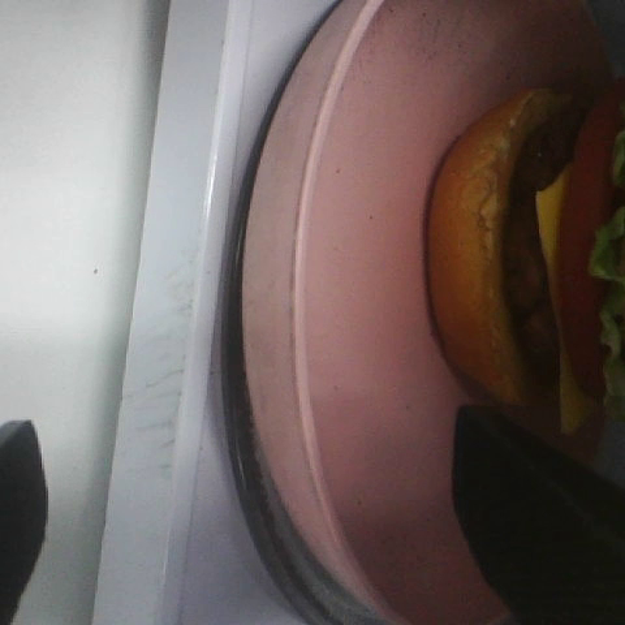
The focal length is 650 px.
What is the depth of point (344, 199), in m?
0.187
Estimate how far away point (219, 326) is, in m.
0.166
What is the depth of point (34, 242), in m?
0.184
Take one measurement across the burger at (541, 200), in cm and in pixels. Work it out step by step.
True size: about 10.1 cm
Opposite edges: (541, 89), (541, 404)
Size in pixels = 404 - 89 = 315 px
